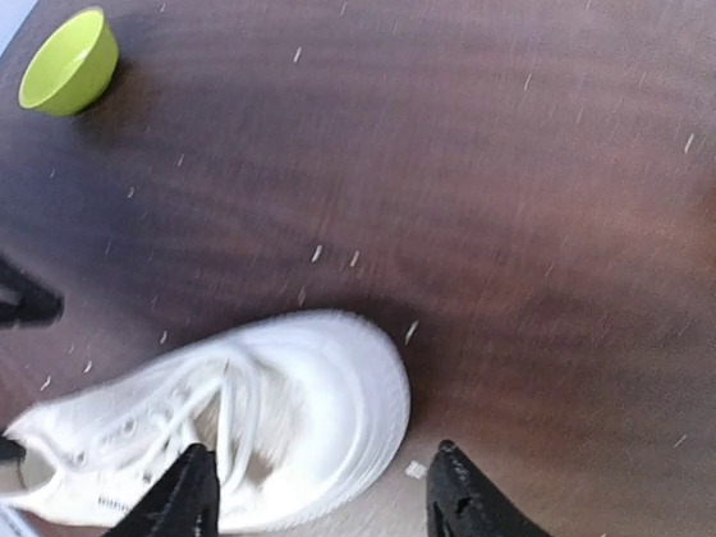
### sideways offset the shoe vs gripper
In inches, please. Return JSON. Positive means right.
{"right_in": -0.3}

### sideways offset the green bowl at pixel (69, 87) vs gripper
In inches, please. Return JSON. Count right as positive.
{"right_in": -8.4}

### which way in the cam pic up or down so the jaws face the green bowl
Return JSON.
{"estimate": "up"}

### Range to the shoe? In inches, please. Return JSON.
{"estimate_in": 6.4}

